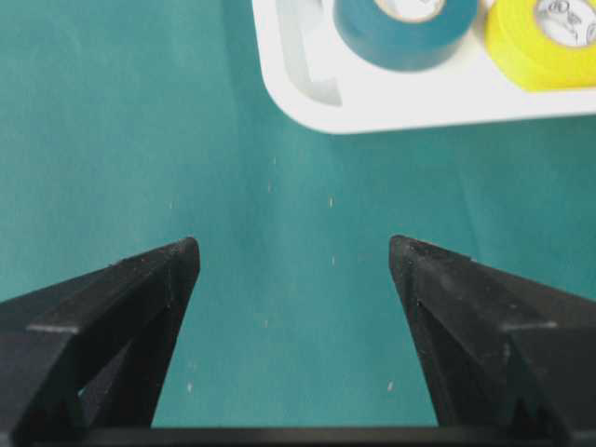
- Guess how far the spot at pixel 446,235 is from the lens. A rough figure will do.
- 11 in
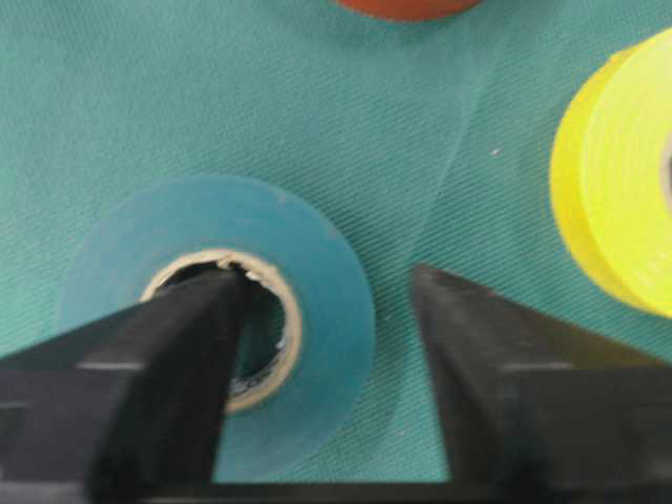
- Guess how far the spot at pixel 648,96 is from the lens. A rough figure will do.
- 6 in
